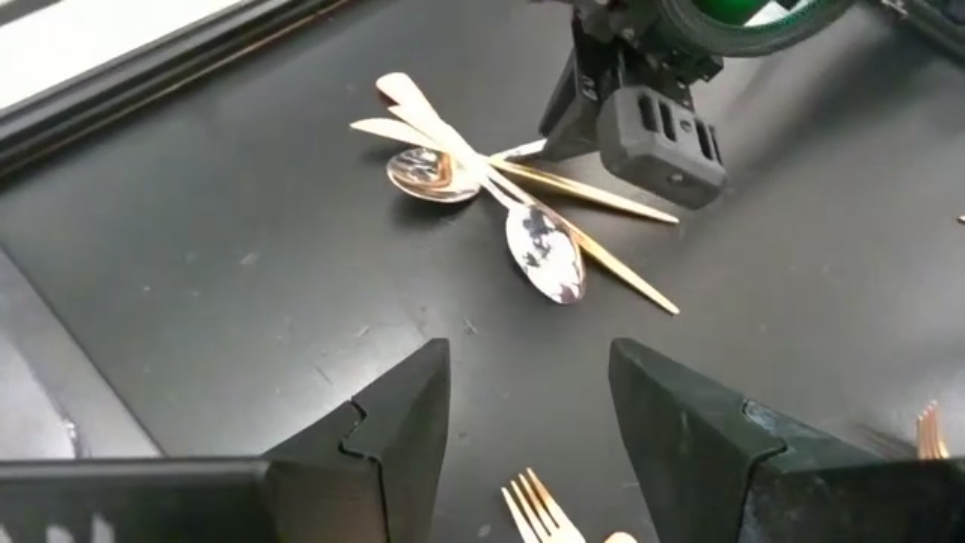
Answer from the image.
To bring the tool in line with the fork at (929,439), nudge it right.
To bring the tool in line with the spoon at (545,249), nudge it right.
Measured along the approach axis, the fingertips are short of the fork at (929,439) by 5.6 inches.
